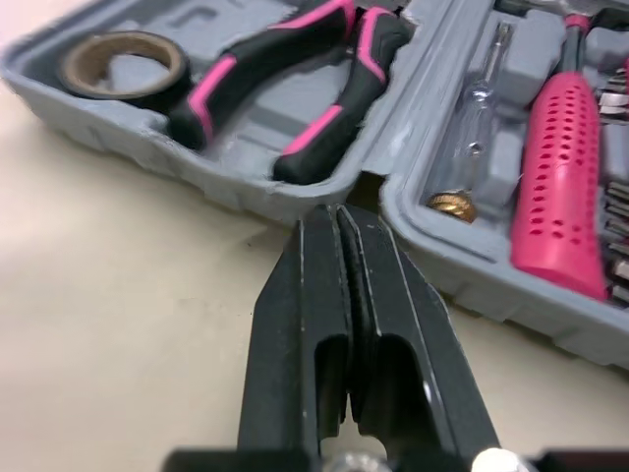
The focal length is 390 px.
point (x=16, y=341)/point (x=115, y=36) closer to camera: Point (x=16, y=341)
viewer distance to point (x=126, y=181): 5.1 inches
point (x=126, y=181) → point (x=15, y=442) length: 3.1 inches
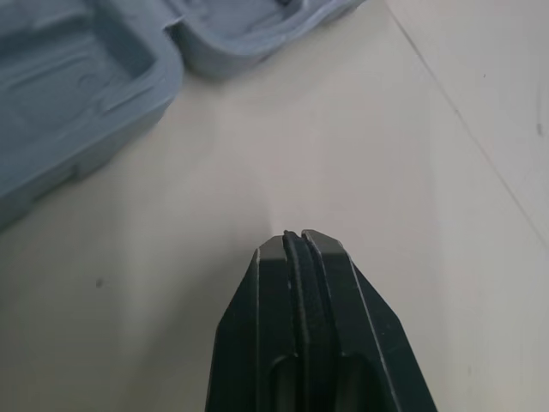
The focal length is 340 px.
viewer distance to point (x=437, y=297): 5.5 inches
point (x=72, y=263) → point (x=155, y=350) length: 1.3 inches
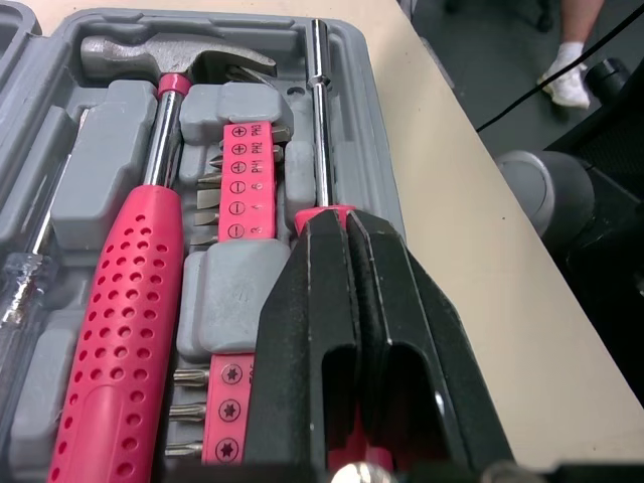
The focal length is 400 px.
viewer distance to point (x=416, y=178): 6.3 inches
point (x=55, y=150) → point (x=120, y=140) length: 0.9 inches
